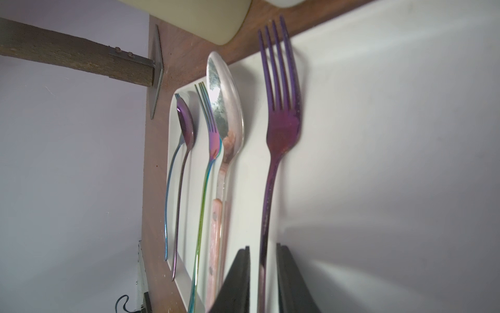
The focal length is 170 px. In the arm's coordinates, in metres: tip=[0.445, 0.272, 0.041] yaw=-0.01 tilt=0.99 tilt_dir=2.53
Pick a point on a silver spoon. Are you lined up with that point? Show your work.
Silver spoon: at (223, 91)
Going straight down, the gripper lands at: (265, 255)
Offset right in the picture ~ -0.024 m
Offset up in the picture ~ 0.089 m
Picture right, in the arm's axes = (cos(yaw), sin(yaw)) = (cos(-0.01), sin(-0.01)) = (1.000, -0.010)
Picture up, in the arm's axes = (-sin(yaw), cos(yaw)) = (0.010, 1.000)
Move = offset right * picture right + offset up * picture up = -0.024 * (1.000, -0.010) + 0.089 * (0.010, 1.000) = (-0.023, 0.089) m
New position = tip + move = (0.445, 0.272) + (-0.023, 0.089) = (0.422, 0.361) m
Length of the move = sqrt((-0.023)**2 + 0.089**2) = 0.092 m
Lined up (within 0.02 m)? 0.092 >= 0.02, so no
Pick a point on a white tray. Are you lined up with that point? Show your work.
White tray: at (384, 170)
Going straight down, the gripper lands at: (265, 255)
Offset right in the picture ~ 0.055 m
Offset up in the picture ~ 0.046 m
Picture right, in the arm's axes = (cos(yaw), sin(yaw)) = (cos(-0.01), sin(-0.01)) = (1.000, -0.010)
Picture up, in the arm's axes = (-sin(yaw), cos(yaw)) = (0.010, 1.000)
Move = offset right * picture right + offset up * picture up = 0.055 * (1.000, -0.010) + 0.046 * (0.010, 1.000) = (0.055, 0.045) m
New position = tip + move = (0.445, 0.272) + (0.055, 0.045) = (0.500, 0.317) m
Length of the move = sqrt(0.055**2 + 0.045**2) = 0.071 m
Lined up (within 0.02 m)? 0.071 >= 0.02, so no
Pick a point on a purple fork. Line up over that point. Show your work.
Purple fork: at (283, 124)
Going straight down, the gripper lands at: (265, 255)
Offset right in the picture ~ 0.013 m
Offset up in the picture ~ 0.066 m
Picture right, in the arm's axes = (cos(yaw), sin(yaw)) = (cos(-0.01), sin(-0.01)) = (1.000, -0.010)
Picture up, in the arm's axes = (-sin(yaw), cos(yaw)) = (0.010, 1.000)
Move = offset right * picture right + offset up * picture up = 0.013 * (1.000, -0.010) + 0.066 * (0.010, 1.000) = (0.014, 0.066) m
New position = tip + move = (0.445, 0.272) + (0.014, 0.066) = (0.459, 0.338) m
Length of the move = sqrt(0.014**2 + 0.066**2) = 0.067 m
Lined up before the move (within 0.02 m)? 0.067 >= 0.02, so no
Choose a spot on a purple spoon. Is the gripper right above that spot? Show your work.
Purple spoon: at (183, 110)
Going straight down, the gripper lands at: (265, 255)
Offset right in the picture ~ -0.128 m
Offset up in the picture ~ 0.102 m
Picture right, in the arm's axes = (cos(yaw), sin(yaw)) = (cos(-0.01), sin(-0.01)) = (1.000, -0.010)
Picture up, in the arm's axes = (-sin(yaw), cos(yaw)) = (0.010, 1.000)
Move = offset right * picture right + offset up * picture up = -0.128 * (1.000, -0.010) + 0.102 * (0.010, 1.000) = (-0.127, 0.103) m
New position = tip + move = (0.445, 0.272) + (-0.127, 0.103) = (0.318, 0.375) m
Length of the move = sqrt((-0.127)**2 + 0.103**2) = 0.164 m
Lined up (within 0.02 m)? 0.164 >= 0.02, so no
